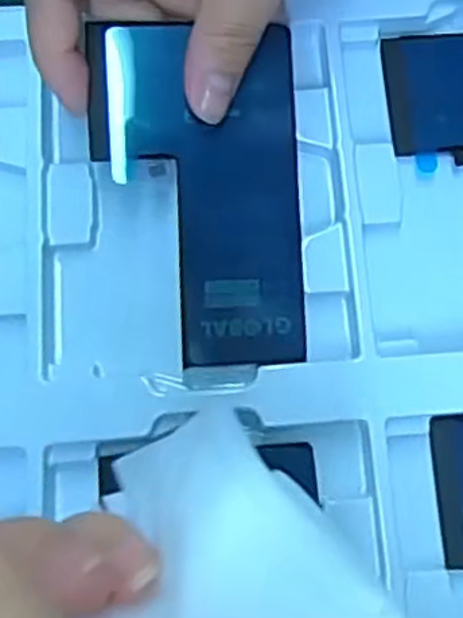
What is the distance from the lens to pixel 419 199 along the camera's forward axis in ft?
0.892

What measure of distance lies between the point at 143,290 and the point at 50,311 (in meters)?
0.030

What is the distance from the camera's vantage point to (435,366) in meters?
0.253

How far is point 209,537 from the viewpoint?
17.9 centimetres

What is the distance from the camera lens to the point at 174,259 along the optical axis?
0.848 feet

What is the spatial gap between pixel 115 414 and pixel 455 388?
0.105 meters

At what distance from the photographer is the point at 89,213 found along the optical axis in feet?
0.881

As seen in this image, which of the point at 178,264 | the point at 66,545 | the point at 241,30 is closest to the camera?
the point at 66,545

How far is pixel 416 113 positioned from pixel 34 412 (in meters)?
0.160

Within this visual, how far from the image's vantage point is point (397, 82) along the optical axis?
0.904 feet

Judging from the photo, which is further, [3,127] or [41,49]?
[3,127]

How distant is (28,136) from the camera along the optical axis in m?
0.270

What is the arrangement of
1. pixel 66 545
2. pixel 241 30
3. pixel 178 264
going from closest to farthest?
pixel 66 545 < pixel 241 30 < pixel 178 264

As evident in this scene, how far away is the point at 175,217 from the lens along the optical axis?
255 millimetres

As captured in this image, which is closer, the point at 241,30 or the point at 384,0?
the point at 241,30

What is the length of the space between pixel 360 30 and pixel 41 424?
16.9 cm

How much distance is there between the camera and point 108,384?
0.841ft

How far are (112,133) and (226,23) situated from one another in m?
0.051

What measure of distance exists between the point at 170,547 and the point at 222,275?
0.101 metres

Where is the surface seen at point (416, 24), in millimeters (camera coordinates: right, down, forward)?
(66, -101, 276)

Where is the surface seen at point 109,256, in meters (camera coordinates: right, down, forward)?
(-0.040, -0.018, 0.269)

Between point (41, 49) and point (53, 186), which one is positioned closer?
point (41, 49)

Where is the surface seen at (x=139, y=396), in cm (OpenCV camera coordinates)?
(-2.8, 2.6, 25.4)
